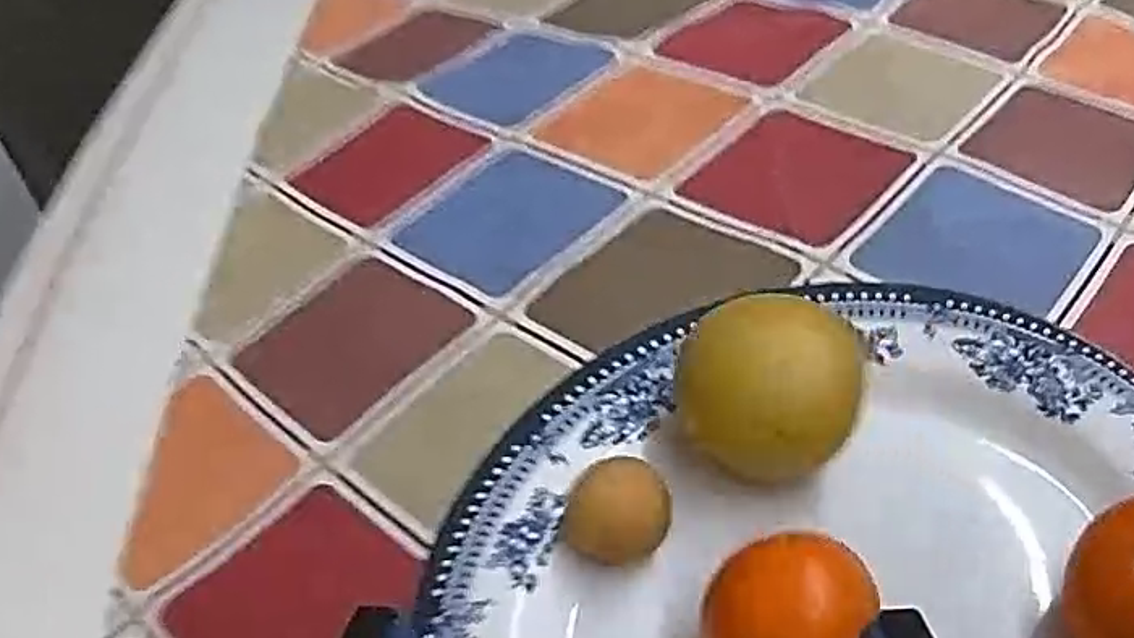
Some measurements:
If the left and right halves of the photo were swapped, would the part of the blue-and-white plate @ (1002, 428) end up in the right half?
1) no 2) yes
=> 1) no
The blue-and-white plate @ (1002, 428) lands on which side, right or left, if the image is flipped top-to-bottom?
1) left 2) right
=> 2) right
